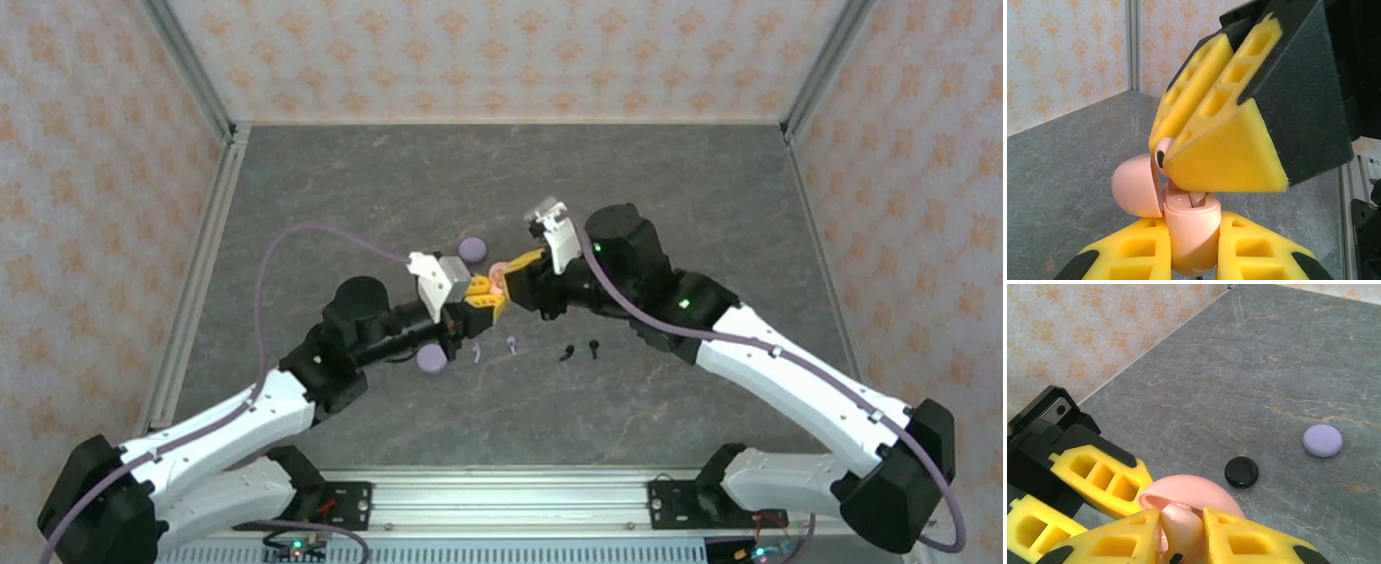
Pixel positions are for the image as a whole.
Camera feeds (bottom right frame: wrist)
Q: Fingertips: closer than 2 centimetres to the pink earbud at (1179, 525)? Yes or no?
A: Yes
